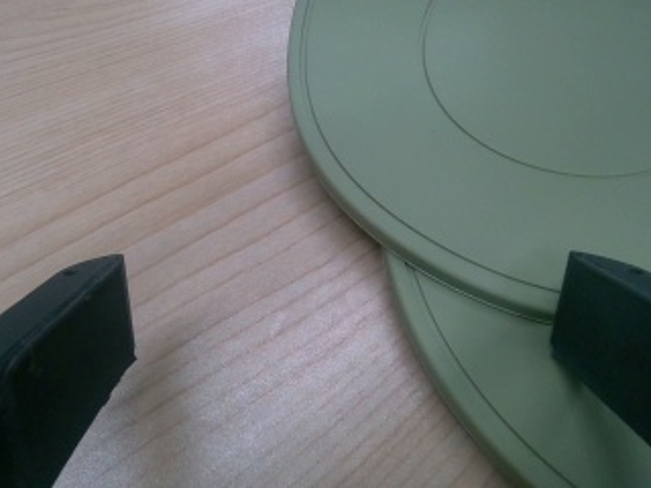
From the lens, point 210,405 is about 10 centimeters away.
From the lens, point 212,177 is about 13 centimeters away.
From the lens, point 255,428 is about 10 centimeters away.
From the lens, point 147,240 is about 12 centimeters away.
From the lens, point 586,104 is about 13 centimeters away.
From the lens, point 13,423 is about 5 centimeters away.
